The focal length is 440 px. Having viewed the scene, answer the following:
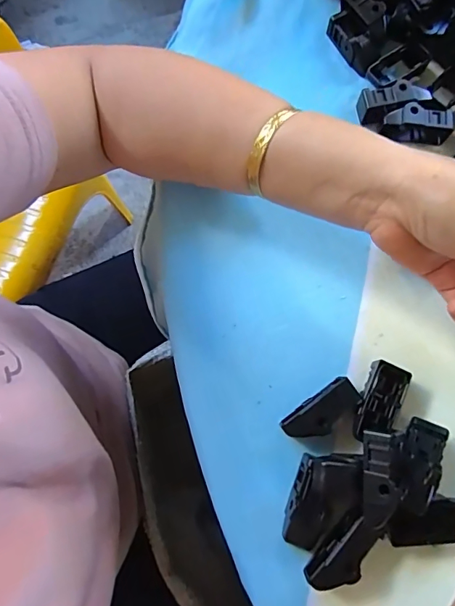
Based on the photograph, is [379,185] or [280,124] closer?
[379,185]

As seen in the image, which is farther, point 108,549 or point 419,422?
point 108,549

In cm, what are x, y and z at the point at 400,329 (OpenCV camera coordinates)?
(11.6, 1.6, 28.9)

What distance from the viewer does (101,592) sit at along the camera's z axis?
320 mm

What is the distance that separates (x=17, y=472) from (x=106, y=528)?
106mm

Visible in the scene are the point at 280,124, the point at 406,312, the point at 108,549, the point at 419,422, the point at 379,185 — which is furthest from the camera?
the point at 108,549

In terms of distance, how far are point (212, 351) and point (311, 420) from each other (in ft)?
0.253

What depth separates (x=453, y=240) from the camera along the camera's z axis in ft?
0.637

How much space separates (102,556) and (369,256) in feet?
0.921

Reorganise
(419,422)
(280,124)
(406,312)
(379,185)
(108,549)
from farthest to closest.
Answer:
1. (108,549)
2. (406,312)
3. (419,422)
4. (280,124)
5. (379,185)

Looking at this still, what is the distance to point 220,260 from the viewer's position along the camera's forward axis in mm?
302

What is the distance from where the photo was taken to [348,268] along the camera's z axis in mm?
295

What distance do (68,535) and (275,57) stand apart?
353mm

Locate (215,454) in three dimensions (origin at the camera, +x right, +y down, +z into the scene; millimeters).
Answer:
(-6, 92, 281)

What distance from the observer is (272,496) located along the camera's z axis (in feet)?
0.903

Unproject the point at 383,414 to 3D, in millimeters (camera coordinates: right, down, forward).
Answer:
(93, 65, 262)

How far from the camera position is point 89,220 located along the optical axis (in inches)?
46.11

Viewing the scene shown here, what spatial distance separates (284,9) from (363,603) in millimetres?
416

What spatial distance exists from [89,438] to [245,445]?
0.102 m

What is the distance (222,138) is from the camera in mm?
238

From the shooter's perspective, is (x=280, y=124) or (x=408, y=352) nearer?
(x=280, y=124)

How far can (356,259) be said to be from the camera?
0.296 meters

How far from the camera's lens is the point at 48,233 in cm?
73.7
